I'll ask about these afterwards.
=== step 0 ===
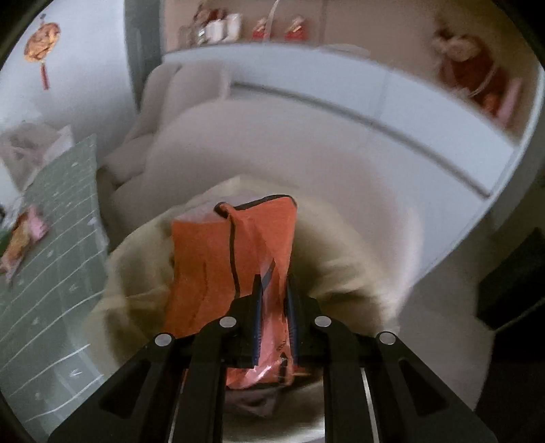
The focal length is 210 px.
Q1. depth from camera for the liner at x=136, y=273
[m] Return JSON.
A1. {"estimate_m": 0.142}

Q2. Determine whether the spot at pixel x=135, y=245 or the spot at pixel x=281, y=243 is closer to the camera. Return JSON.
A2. {"estimate": "spot at pixel x=281, y=243"}

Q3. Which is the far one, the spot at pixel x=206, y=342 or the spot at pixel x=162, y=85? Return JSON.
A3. {"estimate": "spot at pixel x=162, y=85"}

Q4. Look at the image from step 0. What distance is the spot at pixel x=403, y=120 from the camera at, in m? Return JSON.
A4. {"estimate_m": 0.437}

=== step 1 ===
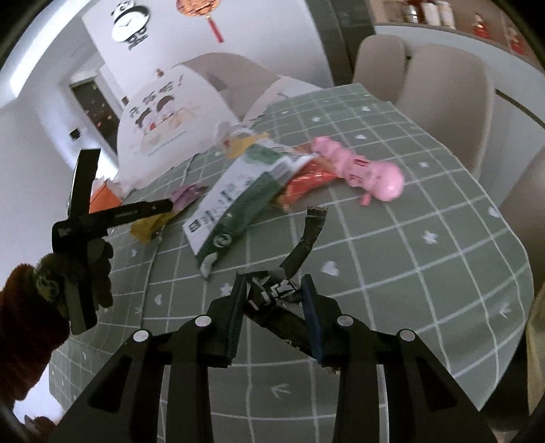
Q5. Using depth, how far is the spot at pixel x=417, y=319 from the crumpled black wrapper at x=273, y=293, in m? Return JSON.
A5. {"estimate_m": 0.113}

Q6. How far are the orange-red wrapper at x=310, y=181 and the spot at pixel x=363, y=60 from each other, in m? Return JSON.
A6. {"estimate_m": 1.185}

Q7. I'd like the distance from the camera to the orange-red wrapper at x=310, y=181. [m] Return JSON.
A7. {"estimate_m": 0.213}

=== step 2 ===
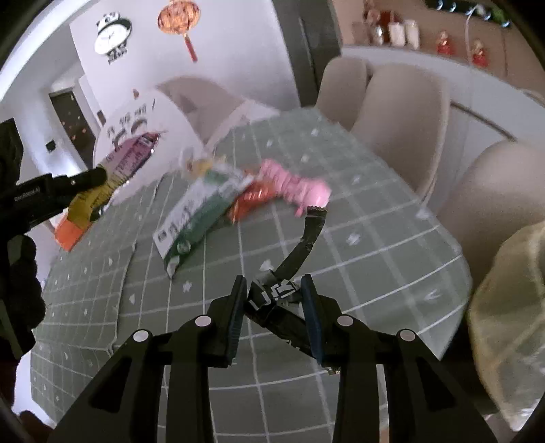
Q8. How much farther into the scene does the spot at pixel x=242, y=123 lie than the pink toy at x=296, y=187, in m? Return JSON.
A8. {"estimate_m": 0.328}

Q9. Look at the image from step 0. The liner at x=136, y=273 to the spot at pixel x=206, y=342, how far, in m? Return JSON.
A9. {"estimate_m": 0.117}

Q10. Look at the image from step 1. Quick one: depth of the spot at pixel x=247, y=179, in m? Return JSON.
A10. {"estimate_m": 0.212}

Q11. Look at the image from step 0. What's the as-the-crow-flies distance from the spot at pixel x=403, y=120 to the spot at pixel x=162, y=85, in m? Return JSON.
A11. {"estimate_m": 1.146}

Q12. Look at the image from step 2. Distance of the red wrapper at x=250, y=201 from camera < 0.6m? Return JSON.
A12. {"estimate": true}

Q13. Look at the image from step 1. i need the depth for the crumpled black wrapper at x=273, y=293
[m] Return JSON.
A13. {"estimate_m": 0.110}

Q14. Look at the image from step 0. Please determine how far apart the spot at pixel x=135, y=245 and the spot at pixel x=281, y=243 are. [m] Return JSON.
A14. {"estimate_m": 0.123}

